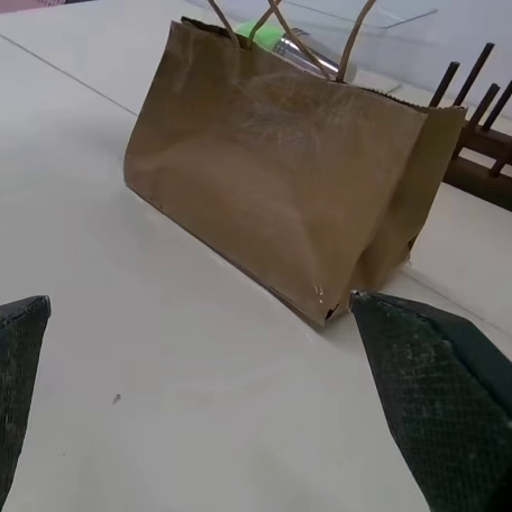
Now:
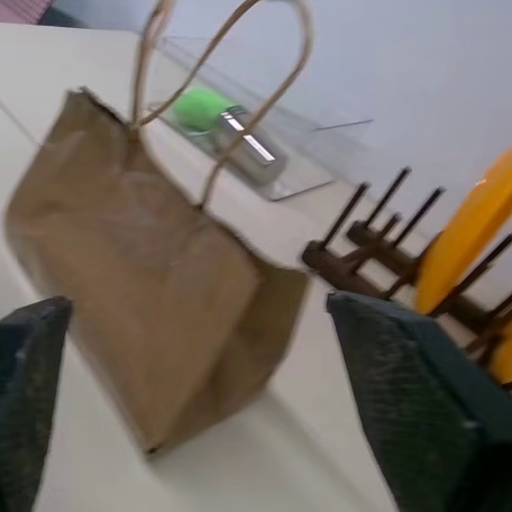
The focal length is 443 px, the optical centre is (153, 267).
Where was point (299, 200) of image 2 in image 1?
hidden
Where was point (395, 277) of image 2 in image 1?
[494, 159]
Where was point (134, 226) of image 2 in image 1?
[266, 126]
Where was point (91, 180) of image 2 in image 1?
[211, 98]
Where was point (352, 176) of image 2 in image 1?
[416, 77]
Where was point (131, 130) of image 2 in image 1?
[245, 38]
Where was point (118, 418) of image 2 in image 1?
[279, 307]
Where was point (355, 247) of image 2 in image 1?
hidden
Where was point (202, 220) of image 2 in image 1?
[342, 95]
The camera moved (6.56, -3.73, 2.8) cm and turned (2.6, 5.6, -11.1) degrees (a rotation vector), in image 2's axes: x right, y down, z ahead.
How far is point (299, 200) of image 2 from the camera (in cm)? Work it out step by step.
Same point in image 1: hidden, so can't triangulate
Depth ≈ 53.6 cm
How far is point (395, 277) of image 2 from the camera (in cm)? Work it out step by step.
Same point in image 1: (494, 159)
Lens distortion: too large to triangulate
Depth ≈ 47.0 cm
